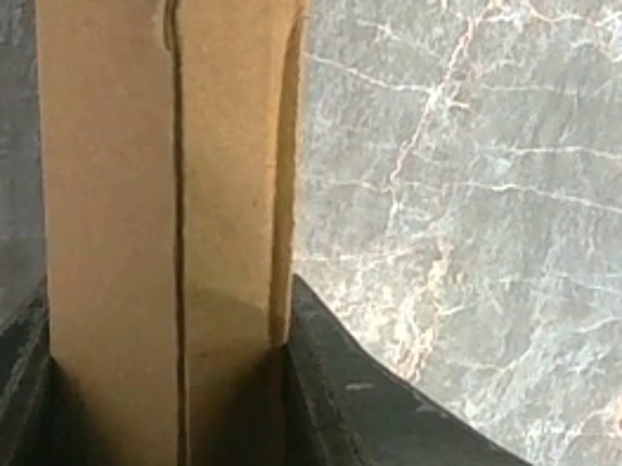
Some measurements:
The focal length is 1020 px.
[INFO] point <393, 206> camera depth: 19.7 cm
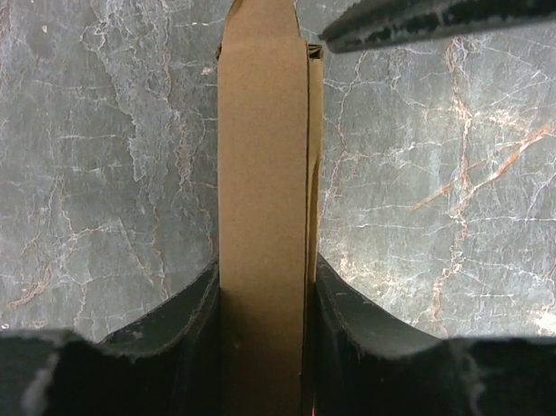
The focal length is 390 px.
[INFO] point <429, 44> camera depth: 17.2 cm
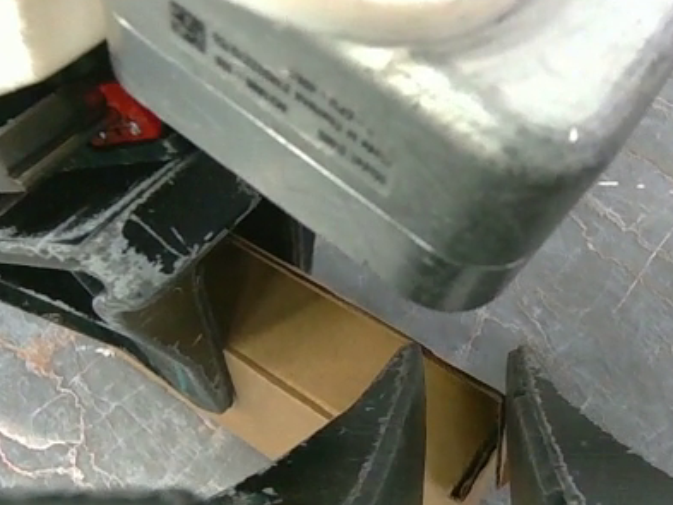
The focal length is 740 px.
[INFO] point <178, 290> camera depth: 13.9 cm
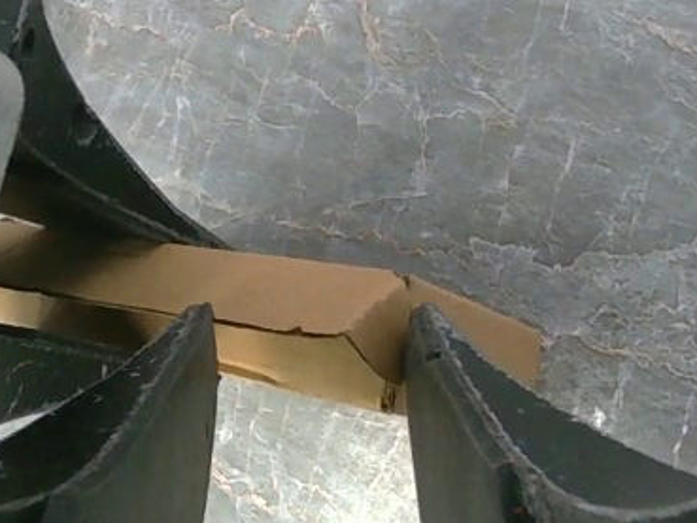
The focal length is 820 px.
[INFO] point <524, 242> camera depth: 23.0 cm
